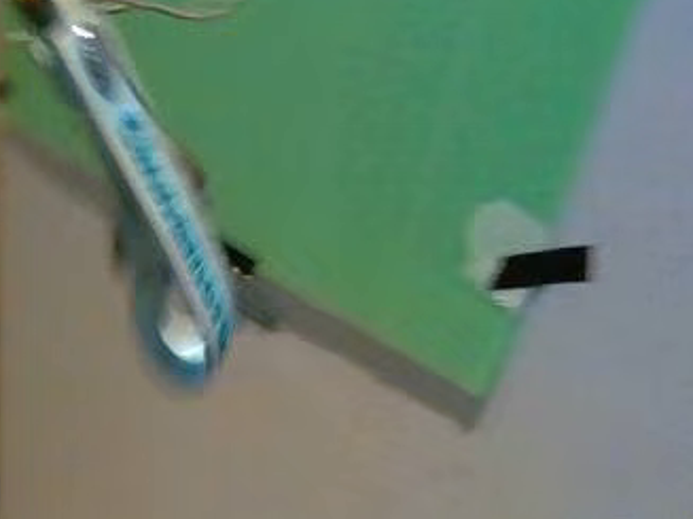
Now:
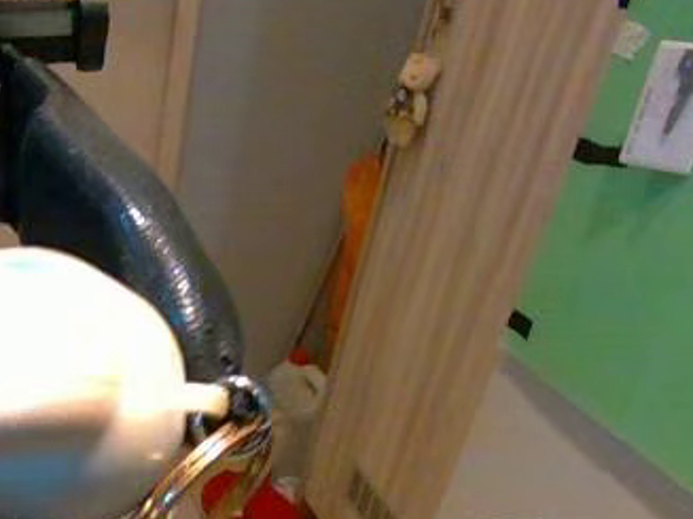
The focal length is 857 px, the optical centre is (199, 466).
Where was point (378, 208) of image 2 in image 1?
out of view
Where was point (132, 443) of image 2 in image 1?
out of view
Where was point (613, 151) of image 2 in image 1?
out of view
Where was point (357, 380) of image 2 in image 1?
out of view
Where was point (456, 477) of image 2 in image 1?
[4, 258]
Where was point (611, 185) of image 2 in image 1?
out of view
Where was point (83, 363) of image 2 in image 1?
out of view
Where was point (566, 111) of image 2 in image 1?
out of view
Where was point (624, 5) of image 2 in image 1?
out of view
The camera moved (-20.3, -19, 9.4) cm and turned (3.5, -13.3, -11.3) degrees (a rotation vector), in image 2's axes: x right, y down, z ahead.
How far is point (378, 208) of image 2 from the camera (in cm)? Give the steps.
Match in image 1: out of view, so can't triangulate
Depth by eye ~ 117.4 cm
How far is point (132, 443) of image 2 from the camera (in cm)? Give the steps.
Match in image 1: out of view, so can't triangulate
Depth by eye ~ 8.0 cm
